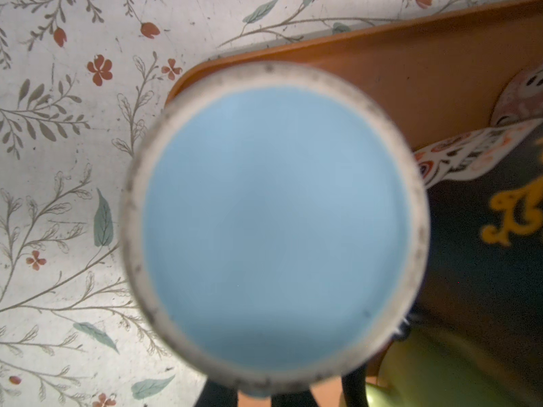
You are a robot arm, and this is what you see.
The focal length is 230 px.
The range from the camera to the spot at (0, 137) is 13.6cm.
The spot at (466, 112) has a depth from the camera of 15.5cm.
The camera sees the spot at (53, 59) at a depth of 13.6cm.
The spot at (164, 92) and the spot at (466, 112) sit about 19.3cm from each other.
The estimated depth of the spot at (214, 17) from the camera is 14.3cm.
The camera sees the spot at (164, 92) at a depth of 14.3cm.
